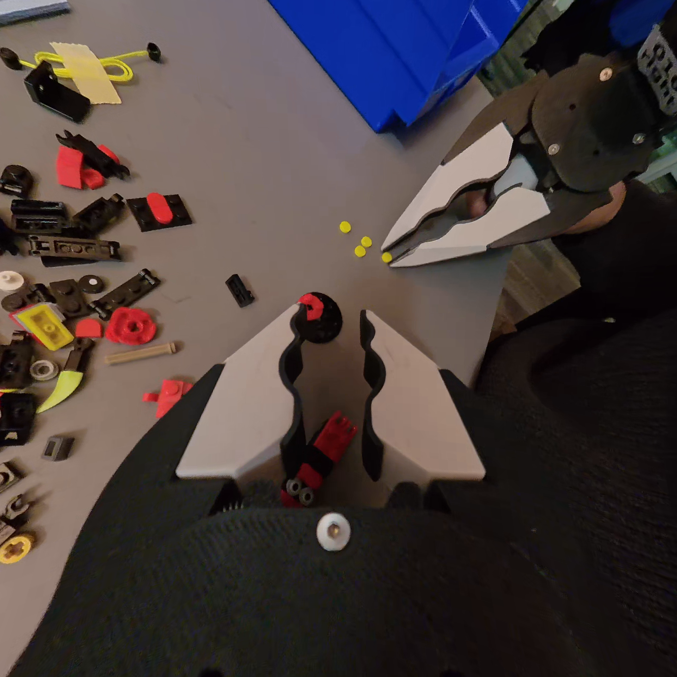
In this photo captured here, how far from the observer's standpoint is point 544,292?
186.6 centimetres

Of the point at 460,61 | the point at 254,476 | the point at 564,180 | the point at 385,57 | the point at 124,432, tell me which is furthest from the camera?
the point at 460,61

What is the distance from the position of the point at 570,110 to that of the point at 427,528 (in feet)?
0.76

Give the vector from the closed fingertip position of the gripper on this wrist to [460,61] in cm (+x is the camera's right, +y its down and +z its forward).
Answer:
(10.8, -23.2, 9.9)

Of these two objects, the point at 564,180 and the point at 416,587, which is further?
the point at 564,180

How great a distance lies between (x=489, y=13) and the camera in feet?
0.96

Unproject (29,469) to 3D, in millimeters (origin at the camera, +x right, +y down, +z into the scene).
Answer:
(-111, 47, 102)

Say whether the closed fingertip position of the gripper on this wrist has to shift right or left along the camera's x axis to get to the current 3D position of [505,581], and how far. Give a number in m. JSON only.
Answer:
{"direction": "right", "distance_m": 0.026}

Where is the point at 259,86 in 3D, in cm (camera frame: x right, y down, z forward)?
(-5.5, -17.7, 19.9)

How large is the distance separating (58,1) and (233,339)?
0.630 ft

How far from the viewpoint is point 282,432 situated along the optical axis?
2.84 inches

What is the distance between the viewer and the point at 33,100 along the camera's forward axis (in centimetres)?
12.9

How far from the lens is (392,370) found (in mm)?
94

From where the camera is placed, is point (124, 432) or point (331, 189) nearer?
point (124, 432)

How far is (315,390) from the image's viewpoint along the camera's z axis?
0.533 feet

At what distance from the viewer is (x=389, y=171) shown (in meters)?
0.24

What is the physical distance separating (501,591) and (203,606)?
45 mm

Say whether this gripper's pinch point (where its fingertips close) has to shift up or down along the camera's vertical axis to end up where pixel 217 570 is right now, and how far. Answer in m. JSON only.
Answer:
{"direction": "down", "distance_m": 0.051}

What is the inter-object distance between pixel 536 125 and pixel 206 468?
0.781 ft

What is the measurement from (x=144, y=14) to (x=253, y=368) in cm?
23.5

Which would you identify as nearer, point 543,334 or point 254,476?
point 254,476

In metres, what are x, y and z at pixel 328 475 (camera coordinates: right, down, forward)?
(-0.005, 0.074, 0.153)

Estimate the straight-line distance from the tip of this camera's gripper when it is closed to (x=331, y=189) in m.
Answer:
0.11

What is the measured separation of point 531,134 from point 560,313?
0.930ft

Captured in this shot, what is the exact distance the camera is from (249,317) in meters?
0.15

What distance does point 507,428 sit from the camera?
0.605ft

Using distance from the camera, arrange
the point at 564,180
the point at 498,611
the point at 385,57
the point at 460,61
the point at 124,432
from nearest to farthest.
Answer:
the point at 498,611
the point at 124,432
the point at 564,180
the point at 385,57
the point at 460,61
